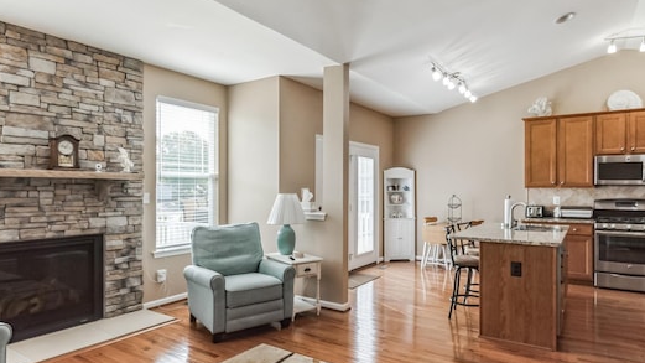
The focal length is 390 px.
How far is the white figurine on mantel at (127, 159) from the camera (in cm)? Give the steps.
Endpoints: (118, 147), (131, 172)
Actual size ≈ 29.0 cm
Size in the image = √((131 - 118)² + (172 - 147)²) = 28 px
Depth = focal length × actual size / size in the image = 390 × 29.0 / 28 = 403.9 cm
